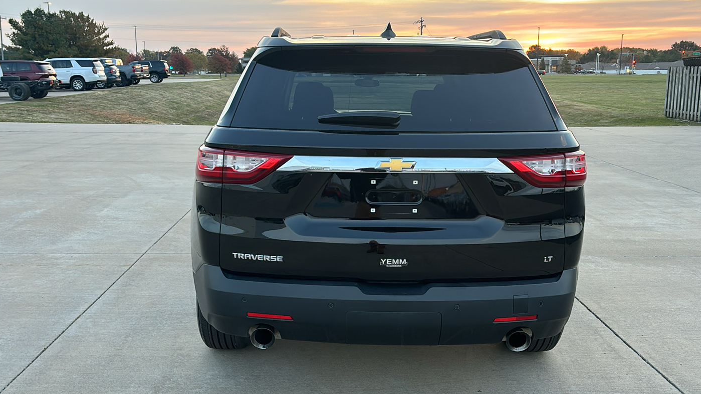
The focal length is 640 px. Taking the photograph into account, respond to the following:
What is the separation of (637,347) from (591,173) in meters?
6.78

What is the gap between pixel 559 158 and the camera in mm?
2887

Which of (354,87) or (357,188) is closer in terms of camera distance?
(357,188)

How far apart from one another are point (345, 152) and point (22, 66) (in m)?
32.4

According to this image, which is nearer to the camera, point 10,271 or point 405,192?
point 405,192

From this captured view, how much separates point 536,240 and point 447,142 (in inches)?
23.8

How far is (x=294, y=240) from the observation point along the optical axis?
112 inches

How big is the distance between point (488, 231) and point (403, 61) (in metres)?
0.93

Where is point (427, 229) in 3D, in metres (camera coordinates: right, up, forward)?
(0.34, -0.14, 2.82)

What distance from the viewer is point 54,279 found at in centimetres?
511

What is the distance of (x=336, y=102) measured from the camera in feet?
10.7

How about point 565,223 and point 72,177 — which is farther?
point 72,177

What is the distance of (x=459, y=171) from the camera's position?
2794mm

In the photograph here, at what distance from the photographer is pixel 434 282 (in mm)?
2889

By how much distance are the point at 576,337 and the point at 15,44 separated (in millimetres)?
82925

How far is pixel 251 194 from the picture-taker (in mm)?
2867

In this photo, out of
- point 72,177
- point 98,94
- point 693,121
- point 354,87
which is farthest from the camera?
point 98,94

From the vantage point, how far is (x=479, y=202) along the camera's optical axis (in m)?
2.83

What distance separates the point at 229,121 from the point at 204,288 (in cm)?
80

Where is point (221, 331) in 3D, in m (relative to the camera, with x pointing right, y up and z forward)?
(-0.64, -0.66, 3.15)

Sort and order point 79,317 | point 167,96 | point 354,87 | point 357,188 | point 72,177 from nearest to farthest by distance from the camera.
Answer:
point 357,188 → point 354,87 → point 79,317 → point 72,177 → point 167,96

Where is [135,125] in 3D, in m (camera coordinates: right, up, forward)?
(-6.24, 2.06, 18.69)

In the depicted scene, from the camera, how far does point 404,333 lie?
2893mm
